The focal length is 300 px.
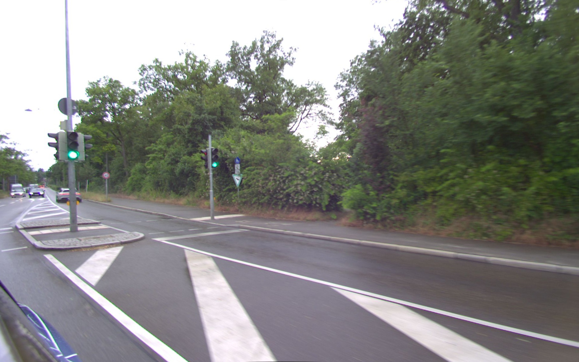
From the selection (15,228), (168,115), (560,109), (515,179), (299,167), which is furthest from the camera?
(168,115)

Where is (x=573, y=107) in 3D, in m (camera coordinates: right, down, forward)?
(6.34, -1.55, 6.61)

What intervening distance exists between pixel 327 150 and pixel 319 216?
11.2 ft

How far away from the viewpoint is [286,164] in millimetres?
13996

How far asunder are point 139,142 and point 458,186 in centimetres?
4837

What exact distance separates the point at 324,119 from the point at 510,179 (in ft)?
172

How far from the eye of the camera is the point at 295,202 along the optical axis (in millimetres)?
13724

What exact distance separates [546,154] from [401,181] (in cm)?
399

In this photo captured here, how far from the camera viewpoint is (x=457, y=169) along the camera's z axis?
30.2ft

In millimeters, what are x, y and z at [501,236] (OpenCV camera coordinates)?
(5761, 1451, 7991)

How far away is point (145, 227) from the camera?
11.4m

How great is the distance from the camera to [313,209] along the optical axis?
13.7 meters

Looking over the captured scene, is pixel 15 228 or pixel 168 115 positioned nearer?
pixel 15 228

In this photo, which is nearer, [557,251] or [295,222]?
[557,251]

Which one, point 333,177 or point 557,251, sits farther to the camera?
point 333,177

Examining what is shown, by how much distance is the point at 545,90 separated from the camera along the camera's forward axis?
7.00 metres

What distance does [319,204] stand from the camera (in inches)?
534

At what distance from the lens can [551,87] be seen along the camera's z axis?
6871 mm

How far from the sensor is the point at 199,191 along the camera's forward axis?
81.3 ft

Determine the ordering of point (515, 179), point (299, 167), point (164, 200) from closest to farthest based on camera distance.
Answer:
point (515, 179)
point (299, 167)
point (164, 200)

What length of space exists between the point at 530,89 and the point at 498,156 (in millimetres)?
1939

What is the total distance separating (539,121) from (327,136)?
9368 millimetres

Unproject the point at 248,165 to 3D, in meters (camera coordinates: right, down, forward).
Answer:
(-2.10, -0.81, 17.49)
